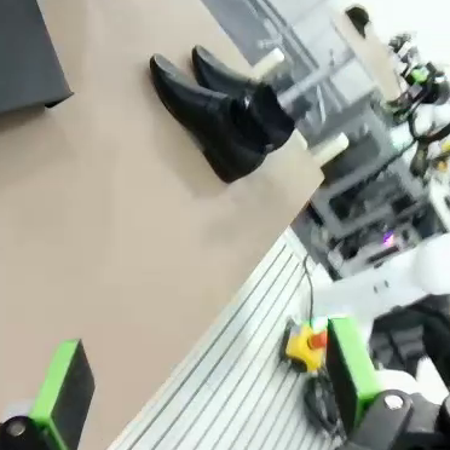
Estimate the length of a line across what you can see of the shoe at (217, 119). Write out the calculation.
True size ~ 22.4 cm
Opposite edges: (180, 70), (254, 168)
Size in the image = sqrt((254 - 180)**2 + (168 - 70)**2) = 123 px
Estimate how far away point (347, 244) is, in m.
3.017
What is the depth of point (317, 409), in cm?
86.4
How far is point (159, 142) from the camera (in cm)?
70.8
